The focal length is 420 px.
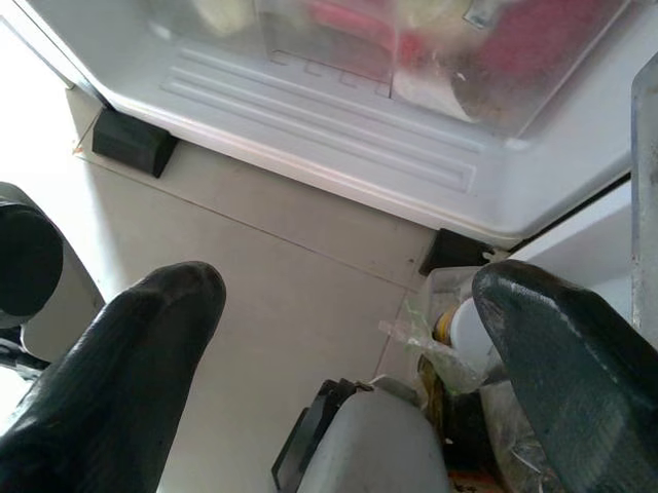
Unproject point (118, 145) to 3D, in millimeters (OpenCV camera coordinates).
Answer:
(-315, -145, 614)

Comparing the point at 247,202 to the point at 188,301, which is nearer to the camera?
the point at 188,301

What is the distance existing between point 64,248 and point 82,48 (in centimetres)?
32.9

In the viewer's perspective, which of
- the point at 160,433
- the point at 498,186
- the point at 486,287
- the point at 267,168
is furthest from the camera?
the point at 267,168

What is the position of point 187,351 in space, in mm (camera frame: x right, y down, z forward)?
(-29, 22, 84)

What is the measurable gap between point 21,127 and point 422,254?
67.7cm

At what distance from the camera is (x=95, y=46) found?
516mm

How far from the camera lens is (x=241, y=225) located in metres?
0.603

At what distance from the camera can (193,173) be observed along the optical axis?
627 millimetres

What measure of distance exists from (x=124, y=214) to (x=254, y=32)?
0.324m

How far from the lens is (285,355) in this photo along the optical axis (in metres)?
0.554

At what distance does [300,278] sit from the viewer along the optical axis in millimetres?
579

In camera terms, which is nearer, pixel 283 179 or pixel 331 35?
pixel 331 35

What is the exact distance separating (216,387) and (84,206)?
0.343 metres

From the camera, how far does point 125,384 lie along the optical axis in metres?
0.061

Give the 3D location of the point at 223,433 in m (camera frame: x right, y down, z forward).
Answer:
(-0.137, 0.246, 0.530)

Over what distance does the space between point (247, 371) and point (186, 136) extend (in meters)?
0.340

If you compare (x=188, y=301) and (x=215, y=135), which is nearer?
(x=188, y=301)

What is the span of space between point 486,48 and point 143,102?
17.19 inches

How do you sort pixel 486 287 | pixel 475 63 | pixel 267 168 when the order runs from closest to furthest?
pixel 486 287 → pixel 475 63 → pixel 267 168

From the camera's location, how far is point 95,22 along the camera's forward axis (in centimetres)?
50.2

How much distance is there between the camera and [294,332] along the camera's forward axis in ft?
1.843

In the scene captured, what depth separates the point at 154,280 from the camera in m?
0.081
